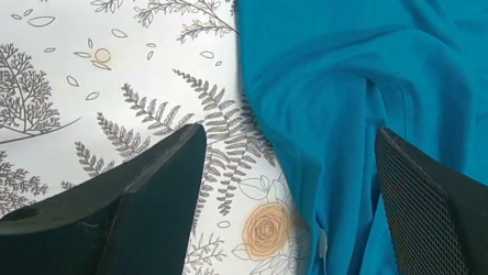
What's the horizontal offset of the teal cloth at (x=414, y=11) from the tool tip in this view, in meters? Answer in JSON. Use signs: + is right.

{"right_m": 0.101}

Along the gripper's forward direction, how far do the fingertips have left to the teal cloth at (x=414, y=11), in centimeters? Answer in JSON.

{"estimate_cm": 18.5}

